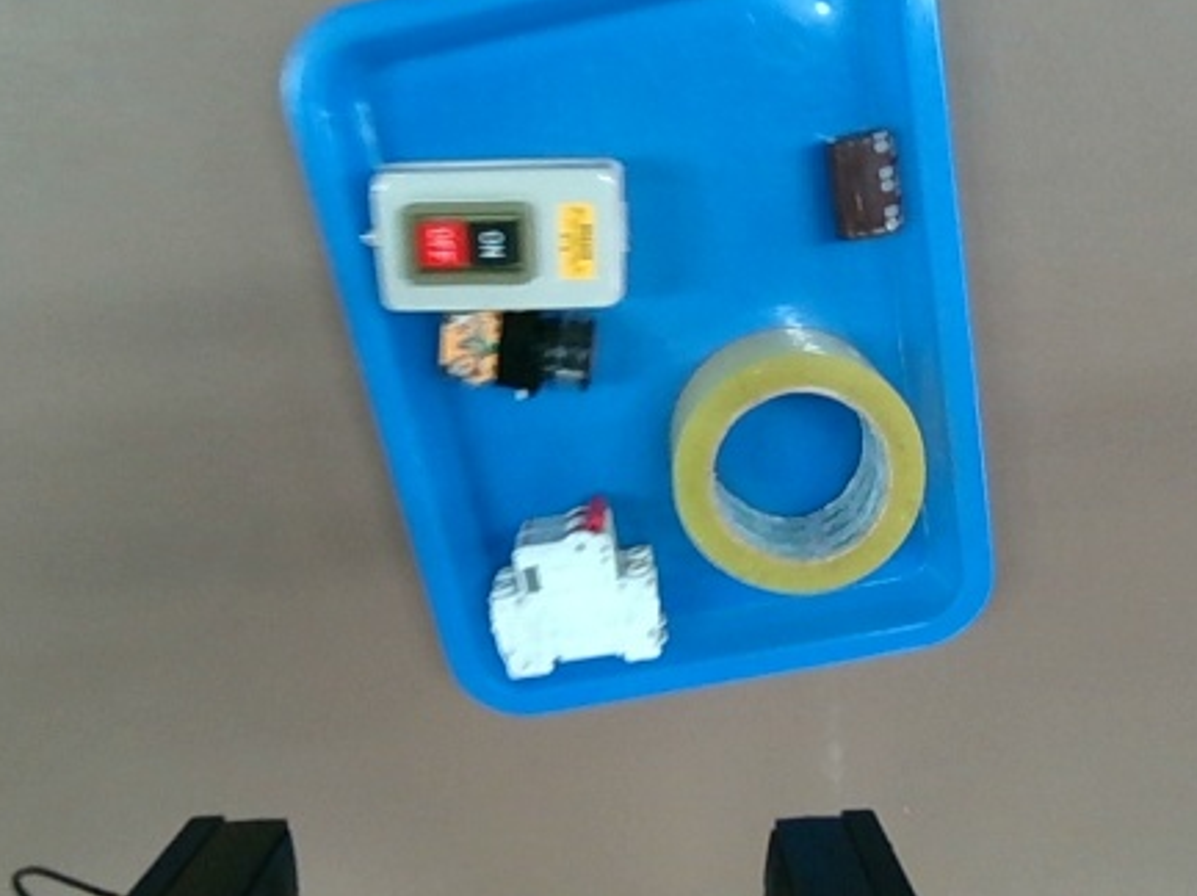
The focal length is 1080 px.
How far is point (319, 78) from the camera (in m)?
0.439
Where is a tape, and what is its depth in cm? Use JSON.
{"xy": [822, 551], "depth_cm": 49.4}
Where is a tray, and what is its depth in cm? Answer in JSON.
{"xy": [706, 53], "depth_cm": 45.8}
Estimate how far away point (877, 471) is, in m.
0.491
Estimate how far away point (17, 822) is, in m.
0.603
